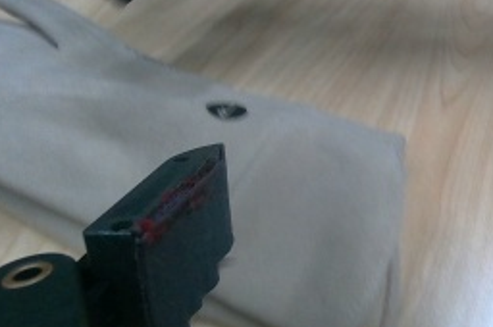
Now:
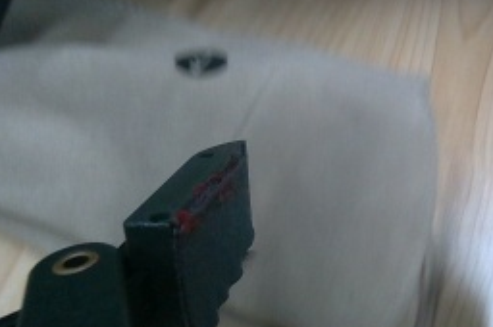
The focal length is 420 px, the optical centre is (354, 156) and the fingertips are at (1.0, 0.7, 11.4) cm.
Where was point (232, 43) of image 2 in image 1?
[251, 99]
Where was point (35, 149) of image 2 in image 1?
[91, 162]
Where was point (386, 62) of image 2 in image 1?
[374, 124]
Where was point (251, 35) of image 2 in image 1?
[267, 95]
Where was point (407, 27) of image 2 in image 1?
[395, 97]
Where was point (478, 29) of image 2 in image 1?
[456, 99]
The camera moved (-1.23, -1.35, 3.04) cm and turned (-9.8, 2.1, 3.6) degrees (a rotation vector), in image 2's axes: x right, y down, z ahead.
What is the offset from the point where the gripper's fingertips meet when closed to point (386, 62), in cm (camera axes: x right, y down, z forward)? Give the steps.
In image 1: (374, 124)
Lens distortion: small
Without the rotation = (374, 124) rotated by (9.8, -2.1, -3.6) degrees = (355, 49)
Parallax in x = 355 - 386 = -31 px
Pixels from centre = 355 - 354 = 1 px
Depth = (focal length * move right - pixels from centre * move ahead) / parallax = (420 * (-1.23) - 1 * 3.04) / (-31) = (-516.6 - 3.04) / (-31) = -519.64 / (-31) = 16.8 cm
Right of the camera = (x - centre x) * depth / focal length = (386 - 354) * 16.8 / 420 = 1.3 cm
Down from the camera = (y - centre y) * depth / focal length = (62 - 156) * 16.8 / 420 = -3.8 cm
Offset = (right, down, depth) - fingertips = (1.3, -3.8, 16.8) - (1.0, 0.7, 11.4) = (0.3, -4.5, 5.4) cm
If I closed now, would that point be between the fingertips? no
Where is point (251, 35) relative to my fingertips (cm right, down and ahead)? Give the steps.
In image 1: (267, 95)
Lens distortion: small
Without the rotation = (267, 95) rotated by (9.8, -2.1, -3.6) degrees = (241, 25)
Parallax in x = 241 - 251 = -10 px
Pixels from centre = 241 - 354 = -113 px
Depth = (focal length * move right - pixels from centre * move ahead) / parallax = (420 * (-1.23) - (-113) * 3.04) / (-10) = (-516.6 - (-343.52)) / (-10) = -173.08 / (-10) = 17.3 cm
Right of the camera = (x - centre x) * depth / focal length = (251 - 354) * 17.3 / 420 = -4.2 cm
Down from the camera = (y - centre y) * depth / focal length = (35 - 156) * 17.3 / 420 = -5.0 cm
Offset = (right, down, depth) - fingertips = (-4.2, -5.0, 17.3) - (1.0, 0.7, 11.4) = (-5.2, -5.7, 5.9) cm
If I closed now, would that point be between the fingertips? no
